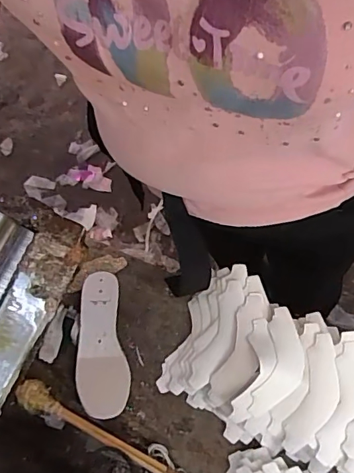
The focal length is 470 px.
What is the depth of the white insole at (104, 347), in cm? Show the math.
Endpoints: (103, 271), (103, 420)
Real size ~ 16.1 cm
Size in the image = 420 - 271 = 149 px
Distance from the camera = focal length * real size / size in the image = 470 * 16.1 / 149 = 50.8 cm
